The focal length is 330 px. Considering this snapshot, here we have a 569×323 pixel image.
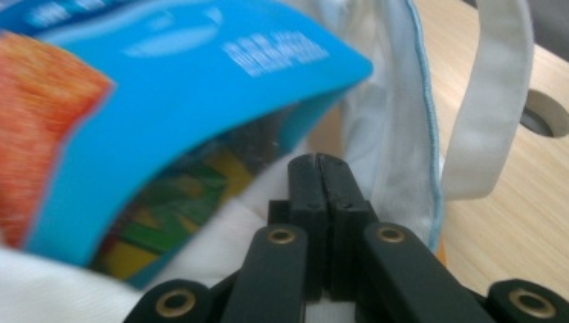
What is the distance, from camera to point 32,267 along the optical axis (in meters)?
0.073

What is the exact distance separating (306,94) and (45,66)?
87mm

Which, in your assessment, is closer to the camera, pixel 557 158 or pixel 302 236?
pixel 302 236

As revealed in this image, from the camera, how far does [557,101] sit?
248 mm

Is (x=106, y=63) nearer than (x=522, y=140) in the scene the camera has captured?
Yes

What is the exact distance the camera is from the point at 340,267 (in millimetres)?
76

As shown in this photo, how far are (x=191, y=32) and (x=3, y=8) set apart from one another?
88 millimetres

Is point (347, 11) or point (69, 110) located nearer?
point (69, 110)

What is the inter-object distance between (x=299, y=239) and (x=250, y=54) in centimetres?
6.5

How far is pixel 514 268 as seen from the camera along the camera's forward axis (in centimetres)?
17.7

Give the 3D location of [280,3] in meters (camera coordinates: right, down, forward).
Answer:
(-0.001, -0.063, 0.132)

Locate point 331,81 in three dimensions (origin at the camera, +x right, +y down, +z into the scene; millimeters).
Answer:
(15, -26, 109)

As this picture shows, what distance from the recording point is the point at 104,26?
0.391 ft

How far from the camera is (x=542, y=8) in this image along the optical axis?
138.1 cm

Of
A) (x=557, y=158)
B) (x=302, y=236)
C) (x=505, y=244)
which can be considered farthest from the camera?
(x=557, y=158)

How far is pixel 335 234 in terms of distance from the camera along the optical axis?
0.249 feet

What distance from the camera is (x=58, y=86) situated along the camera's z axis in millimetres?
101

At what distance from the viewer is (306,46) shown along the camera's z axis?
0.377ft

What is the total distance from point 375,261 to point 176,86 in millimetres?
72

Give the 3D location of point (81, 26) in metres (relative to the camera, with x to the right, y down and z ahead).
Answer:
(-0.074, -0.049, 0.120)

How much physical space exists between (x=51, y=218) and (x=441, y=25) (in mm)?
309

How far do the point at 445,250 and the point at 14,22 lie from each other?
0.223m

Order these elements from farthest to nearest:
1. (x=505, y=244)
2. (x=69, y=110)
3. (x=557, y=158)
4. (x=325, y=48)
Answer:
(x=557, y=158), (x=505, y=244), (x=325, y=48), (x=69, y=110)
